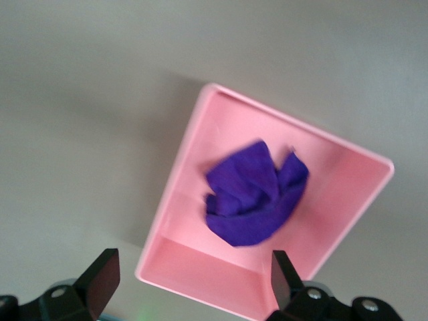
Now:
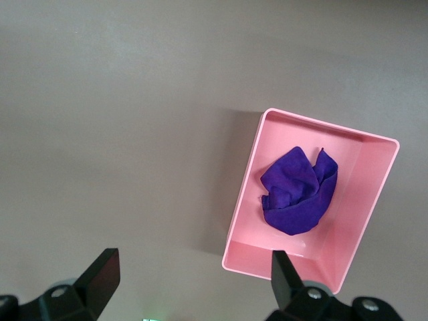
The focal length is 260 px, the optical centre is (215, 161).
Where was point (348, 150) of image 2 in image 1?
[327, 157]
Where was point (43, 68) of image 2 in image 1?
out of view
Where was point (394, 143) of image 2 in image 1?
[388, 166]
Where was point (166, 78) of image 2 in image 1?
[85, 13]
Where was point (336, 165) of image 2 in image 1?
[307, 172]
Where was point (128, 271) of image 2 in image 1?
[44, 251]
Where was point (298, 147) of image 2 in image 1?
[262, 141]
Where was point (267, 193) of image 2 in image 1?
[213, 192]
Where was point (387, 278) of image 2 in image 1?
hidden
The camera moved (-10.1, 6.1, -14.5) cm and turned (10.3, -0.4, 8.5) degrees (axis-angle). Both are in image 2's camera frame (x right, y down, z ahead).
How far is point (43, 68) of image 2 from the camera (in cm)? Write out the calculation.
Match in image 1: out of view, so can't triangulate
Estimated depth ≈ 53.7 cm
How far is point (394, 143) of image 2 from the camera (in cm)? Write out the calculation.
Match in image 1: (388, 166)
Lens distortion: small
Without the rotation = (388, 166) rotated by (-10.3, 0.4, -8.5) degrees = (395, 187)
Parallax in y = 187 - 143 = 44 px
Pixels from centre = 187 - 161 = 26 px
Depth = (focal length * move down - pixels from centre * move ahead) / parallax = (260 * 6.1 - 26 * (-14.5)) / 44 = (1586 - (-377)) / 44 = 1963 / 44 = 44.6 cm
